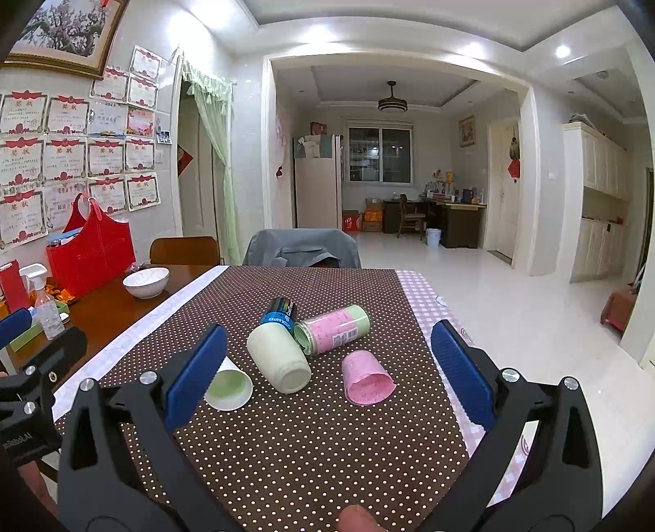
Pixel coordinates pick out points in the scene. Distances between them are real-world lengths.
est. distance the point at x=131, y=361 to the point at x=425, y=131:
561.0 centimeters.
range to the point at x=116, y=197:
93.6 centimeters.
the point at x=447, y=60–the point at x=273, y=370 distance:
299.7 centimeters.
